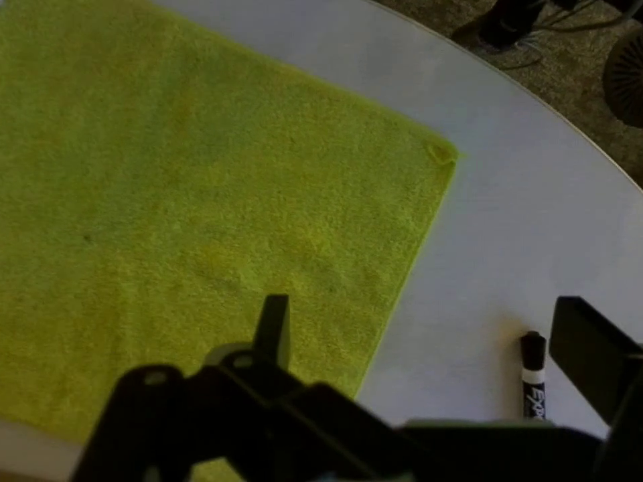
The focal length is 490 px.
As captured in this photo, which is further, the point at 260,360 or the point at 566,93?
the point at 566,93

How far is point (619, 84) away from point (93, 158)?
1.193 m

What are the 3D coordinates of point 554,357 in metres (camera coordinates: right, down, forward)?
(0.076, 0.038, 0.158)

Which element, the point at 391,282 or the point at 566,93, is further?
the point at 566,93

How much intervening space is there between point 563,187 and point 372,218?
14.4cm

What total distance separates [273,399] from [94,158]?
288mm

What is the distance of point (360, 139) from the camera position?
13.42 inches

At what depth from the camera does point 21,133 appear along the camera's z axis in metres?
0.325

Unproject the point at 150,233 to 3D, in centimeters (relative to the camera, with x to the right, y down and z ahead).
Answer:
(-11.8, -0.5, 34.3)

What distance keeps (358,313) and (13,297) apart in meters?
0.243

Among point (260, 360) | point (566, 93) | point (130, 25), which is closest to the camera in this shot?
point (260, 360)

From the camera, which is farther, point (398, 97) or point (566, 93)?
point (566, 93)

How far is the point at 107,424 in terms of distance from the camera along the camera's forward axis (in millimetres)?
93

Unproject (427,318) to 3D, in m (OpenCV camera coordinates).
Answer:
(0.082, 0.060, 0.378)

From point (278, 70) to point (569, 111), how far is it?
1013mm

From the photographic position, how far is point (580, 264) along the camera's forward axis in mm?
374

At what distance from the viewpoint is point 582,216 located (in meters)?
0.365

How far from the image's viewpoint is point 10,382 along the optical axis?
35.9cm

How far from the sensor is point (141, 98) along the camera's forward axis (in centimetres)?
32.6

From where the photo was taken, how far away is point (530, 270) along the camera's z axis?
1.223ft

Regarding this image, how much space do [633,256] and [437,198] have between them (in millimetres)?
164

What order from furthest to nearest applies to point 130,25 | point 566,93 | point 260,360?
point 566,93 > point 130,25 > point 260,360

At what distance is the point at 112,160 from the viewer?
33.1 centimetres
